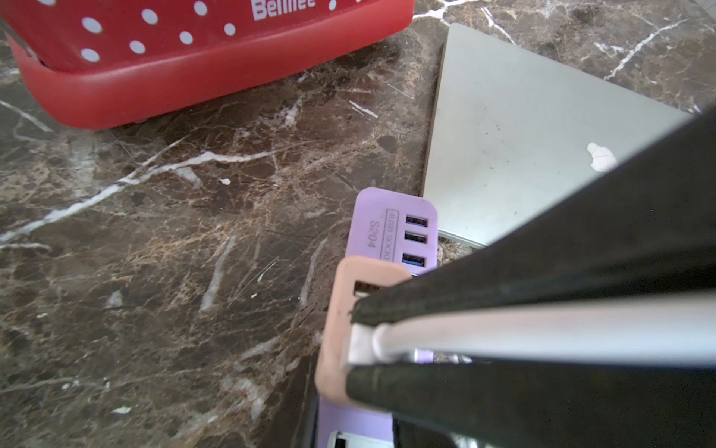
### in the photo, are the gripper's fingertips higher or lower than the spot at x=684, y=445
higher

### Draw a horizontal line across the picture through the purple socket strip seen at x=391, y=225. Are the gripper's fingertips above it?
no

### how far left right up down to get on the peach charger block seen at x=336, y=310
0.005 m left and 0.033 m up

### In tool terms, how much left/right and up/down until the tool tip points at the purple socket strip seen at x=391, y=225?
0.020 m right and 0.025 m up

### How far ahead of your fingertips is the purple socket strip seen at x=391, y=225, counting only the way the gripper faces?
about 0.060 m

